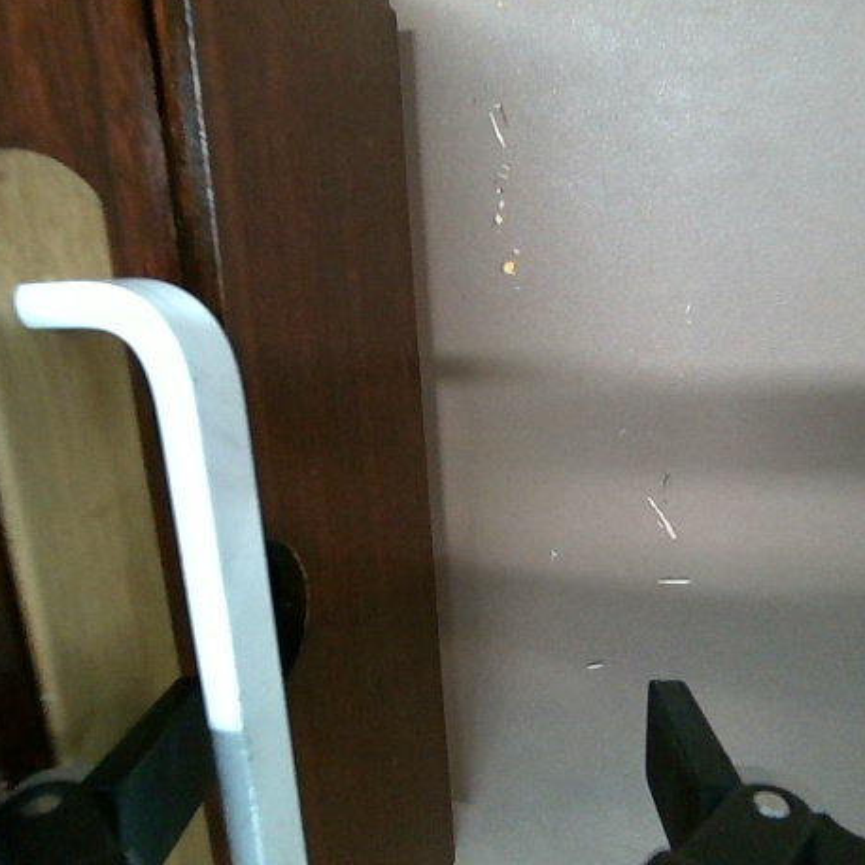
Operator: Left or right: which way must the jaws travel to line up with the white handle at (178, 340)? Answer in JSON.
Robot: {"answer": "left"}
